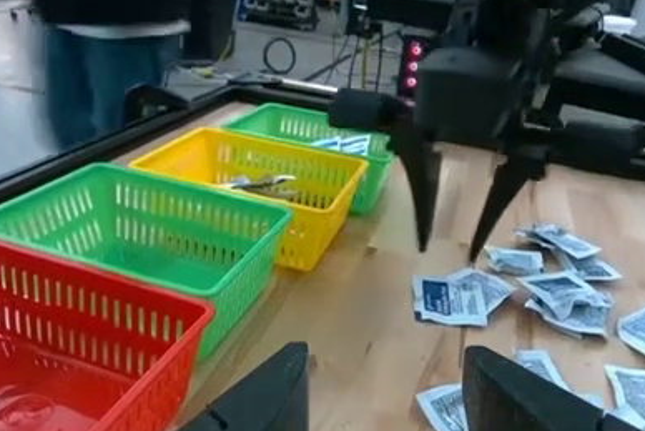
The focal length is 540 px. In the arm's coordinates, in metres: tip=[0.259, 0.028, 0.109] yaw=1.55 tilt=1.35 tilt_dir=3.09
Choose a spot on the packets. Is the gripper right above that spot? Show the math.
Packets: at (562, 285)
Spot straight below the gripper: below the image
Offset right in the image ≈ 0.168 m
Offset up in the image ≈ 0.248 m
Image right, in the arm's axes = (cos(yaw), sin(yaw)) = (cos(1.55), sin(1.55)) = (0.021, 1.000)
Image up, in the arm's axes = (-sin(yaw), cos(yaw)) = (-1.000, 0.021)
Move = offset right · image right + offset up · image up = 0.168 · (0.021, 1.000) + 0.248 · (-1.000, 0.021) = (-0.244, 0.173) m
Goal = tip + move = (0.259, 0.028) + (-0.244, 0.173) = (0.015, 0.201) m
Distance to move = √((-0.244)² + 0.173²) = 0.299 m
Lined up (within 0.02 m)? 0.299 ≥ 0.02, so no
